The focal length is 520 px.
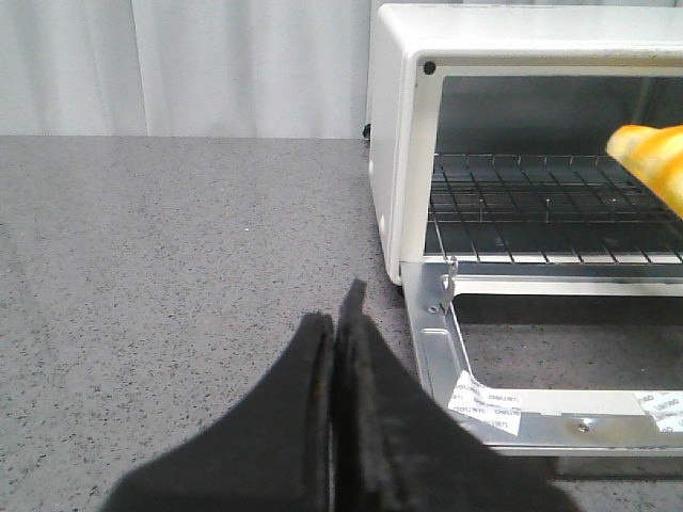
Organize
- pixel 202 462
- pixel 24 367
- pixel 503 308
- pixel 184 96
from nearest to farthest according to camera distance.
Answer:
pixel 202 462
pixel 24 367
pixel 503 308
pixel 184 96

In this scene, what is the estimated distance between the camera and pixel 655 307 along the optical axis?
422 millimetres

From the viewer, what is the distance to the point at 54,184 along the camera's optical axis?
0.62 metres

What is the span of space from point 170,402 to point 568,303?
0.31m

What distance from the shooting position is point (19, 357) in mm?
368

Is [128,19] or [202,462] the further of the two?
[128,19]

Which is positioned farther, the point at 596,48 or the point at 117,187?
the point at 117,187

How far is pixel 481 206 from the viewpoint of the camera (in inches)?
20.89

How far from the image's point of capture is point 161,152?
0.71 metres

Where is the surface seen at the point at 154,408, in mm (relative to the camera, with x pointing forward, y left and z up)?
(330, 118, -110)

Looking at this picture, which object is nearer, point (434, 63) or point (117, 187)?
point (434, 63)

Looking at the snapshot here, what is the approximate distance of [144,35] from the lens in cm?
68.5

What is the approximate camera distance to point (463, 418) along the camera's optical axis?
27.8cm

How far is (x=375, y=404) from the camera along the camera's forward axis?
7.9 centimetres

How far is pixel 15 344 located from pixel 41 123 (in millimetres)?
475

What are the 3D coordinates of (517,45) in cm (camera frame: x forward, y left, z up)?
(31.6, -10.5, 11.2)

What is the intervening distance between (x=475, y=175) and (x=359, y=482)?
54.4 centimetres

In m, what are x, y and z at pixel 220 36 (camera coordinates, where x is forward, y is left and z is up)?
(0.690, 0.160, 0.256)

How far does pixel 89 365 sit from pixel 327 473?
0.33 meters

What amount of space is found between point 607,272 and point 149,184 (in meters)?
0.49

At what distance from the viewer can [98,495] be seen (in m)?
0.28

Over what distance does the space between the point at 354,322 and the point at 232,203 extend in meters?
0.49

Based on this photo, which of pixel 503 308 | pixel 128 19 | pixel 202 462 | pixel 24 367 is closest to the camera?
pixel 202 462
